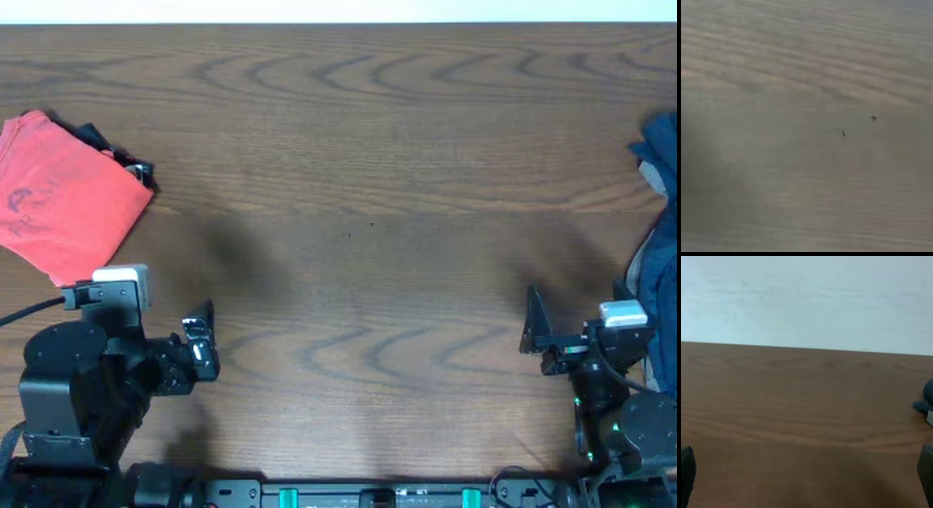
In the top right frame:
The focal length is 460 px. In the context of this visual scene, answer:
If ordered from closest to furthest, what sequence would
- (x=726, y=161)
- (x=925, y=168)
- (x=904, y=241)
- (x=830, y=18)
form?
(x=726, y=161)
(x=904, y=241)
(x=925, y=168)
(x=830, y=18)

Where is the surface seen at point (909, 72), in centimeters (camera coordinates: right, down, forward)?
(9.8, -5.3, 50.5)

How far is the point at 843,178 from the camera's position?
41.4cm

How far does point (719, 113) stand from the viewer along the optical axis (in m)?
0.39

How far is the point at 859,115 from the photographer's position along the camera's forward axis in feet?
1.49

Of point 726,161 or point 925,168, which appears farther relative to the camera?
point 925,168

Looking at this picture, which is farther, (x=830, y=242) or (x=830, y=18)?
(x=830, y=18)

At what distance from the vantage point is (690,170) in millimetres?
358

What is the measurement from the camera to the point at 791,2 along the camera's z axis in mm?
489

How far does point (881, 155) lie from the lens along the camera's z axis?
44.2 cm

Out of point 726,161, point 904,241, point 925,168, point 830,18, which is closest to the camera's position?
point 726,161

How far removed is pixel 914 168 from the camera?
45.0 centimetres

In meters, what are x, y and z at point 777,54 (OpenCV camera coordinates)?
(-0.030, -0.069, 0.450)

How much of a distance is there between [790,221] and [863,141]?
11.1 centimetres

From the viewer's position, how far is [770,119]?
41.2 centimetres

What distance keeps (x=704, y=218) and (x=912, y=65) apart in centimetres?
27.8

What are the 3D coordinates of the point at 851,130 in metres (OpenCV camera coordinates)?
(0.038, 0.004, 0.442)

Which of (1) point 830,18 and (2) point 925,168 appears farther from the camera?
(1) point 830,18

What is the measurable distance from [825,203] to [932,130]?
0.470 ft

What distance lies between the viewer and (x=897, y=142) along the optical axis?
45.6cm

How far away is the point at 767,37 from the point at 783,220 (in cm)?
18.2

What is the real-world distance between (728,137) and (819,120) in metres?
0.09

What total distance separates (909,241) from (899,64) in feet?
0.60
